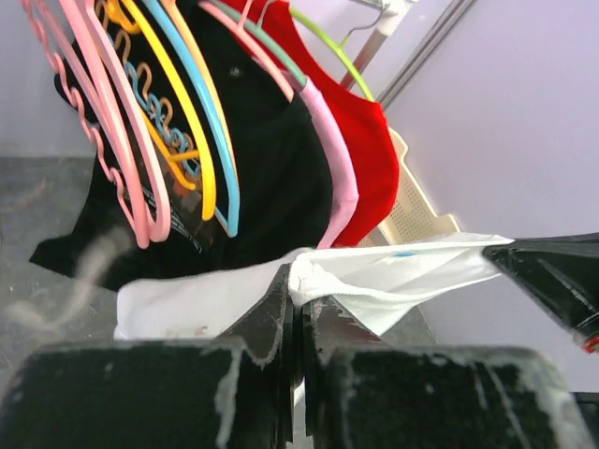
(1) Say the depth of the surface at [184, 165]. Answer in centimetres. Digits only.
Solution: 41.8
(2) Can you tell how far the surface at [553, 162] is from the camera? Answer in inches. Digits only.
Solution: 28.2
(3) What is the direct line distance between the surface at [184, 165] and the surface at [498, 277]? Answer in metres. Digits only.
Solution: 0.731
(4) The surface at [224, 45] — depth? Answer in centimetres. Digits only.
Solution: 41.0
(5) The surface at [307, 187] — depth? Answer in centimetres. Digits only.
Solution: 45.2
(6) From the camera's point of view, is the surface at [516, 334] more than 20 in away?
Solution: yep
